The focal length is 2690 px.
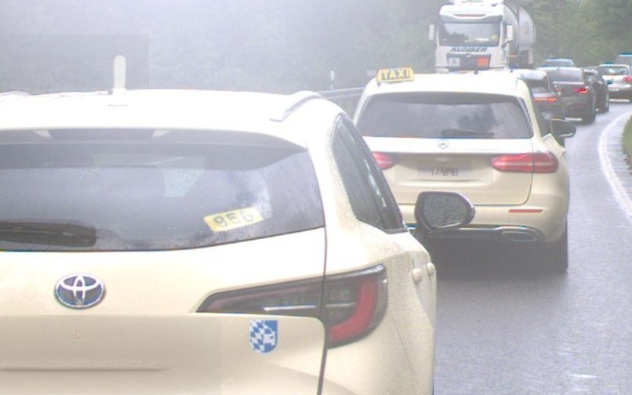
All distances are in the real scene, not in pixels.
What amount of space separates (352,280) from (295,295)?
0.15 m

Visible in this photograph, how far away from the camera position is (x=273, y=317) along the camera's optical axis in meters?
6.83

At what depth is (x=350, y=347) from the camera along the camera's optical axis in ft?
22.6

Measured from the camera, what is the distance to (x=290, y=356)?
678 centimetres

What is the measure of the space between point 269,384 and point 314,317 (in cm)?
22

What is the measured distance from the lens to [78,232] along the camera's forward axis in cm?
733

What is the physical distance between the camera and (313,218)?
22.7ft

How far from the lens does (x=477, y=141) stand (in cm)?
1888

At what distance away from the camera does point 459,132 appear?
1914 centimetres

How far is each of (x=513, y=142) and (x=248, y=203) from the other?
37.4ft

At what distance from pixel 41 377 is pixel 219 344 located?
1.49 ft

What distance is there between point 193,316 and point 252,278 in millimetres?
190

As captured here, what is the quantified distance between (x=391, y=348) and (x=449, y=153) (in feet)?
39.1

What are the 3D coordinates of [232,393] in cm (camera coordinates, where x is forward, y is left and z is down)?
(678, 21, 49)

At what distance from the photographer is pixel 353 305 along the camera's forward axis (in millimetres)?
6930

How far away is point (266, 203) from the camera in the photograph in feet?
25.2

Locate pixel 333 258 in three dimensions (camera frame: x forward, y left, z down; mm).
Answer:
(6990, -45, 156)

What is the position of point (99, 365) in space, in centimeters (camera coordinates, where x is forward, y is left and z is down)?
(680, 54, 42)
